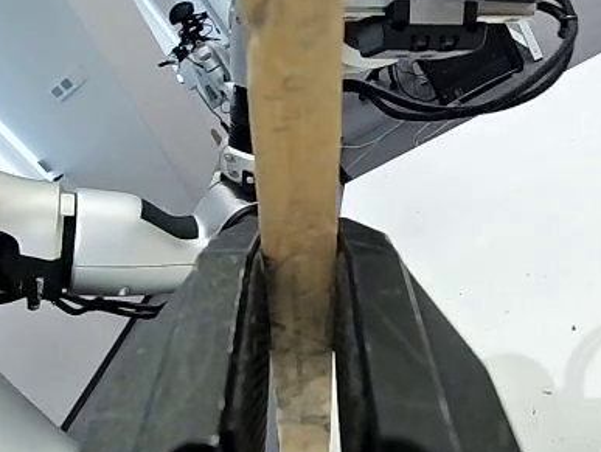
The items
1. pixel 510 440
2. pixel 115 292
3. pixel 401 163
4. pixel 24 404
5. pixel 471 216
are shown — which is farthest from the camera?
pixel 401 163

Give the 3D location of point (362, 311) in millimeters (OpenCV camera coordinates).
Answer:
(9, 12, 66)

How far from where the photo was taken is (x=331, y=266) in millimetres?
80

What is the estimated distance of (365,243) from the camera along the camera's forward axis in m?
0.077

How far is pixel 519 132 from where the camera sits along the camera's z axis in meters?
0.509

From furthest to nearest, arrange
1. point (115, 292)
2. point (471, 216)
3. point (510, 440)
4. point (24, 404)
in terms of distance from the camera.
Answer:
point (471, 216), point (115, 292), point (24, 404), point (510, 440)

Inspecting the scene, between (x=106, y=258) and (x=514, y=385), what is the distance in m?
0.269

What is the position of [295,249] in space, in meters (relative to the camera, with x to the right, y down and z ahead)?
(-0.001, 0.004, 0.080)

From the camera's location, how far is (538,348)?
0.306 m

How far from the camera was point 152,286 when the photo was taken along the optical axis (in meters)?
0.324

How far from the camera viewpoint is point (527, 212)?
409mm

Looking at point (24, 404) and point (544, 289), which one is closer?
point (24, 404)

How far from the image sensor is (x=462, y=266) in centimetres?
40.7

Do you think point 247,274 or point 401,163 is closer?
point 247,274

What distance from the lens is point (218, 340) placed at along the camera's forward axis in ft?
0.202

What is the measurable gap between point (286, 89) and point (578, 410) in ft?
0.908

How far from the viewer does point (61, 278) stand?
301 millimetres

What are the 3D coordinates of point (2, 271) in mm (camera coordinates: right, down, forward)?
(-179, 27, 288)

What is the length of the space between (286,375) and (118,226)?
24.8 cm

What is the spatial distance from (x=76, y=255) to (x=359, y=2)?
0.230 metres

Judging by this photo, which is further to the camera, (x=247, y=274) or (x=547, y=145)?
(x=547, y=145)

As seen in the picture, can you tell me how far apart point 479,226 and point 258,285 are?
398 millimetres
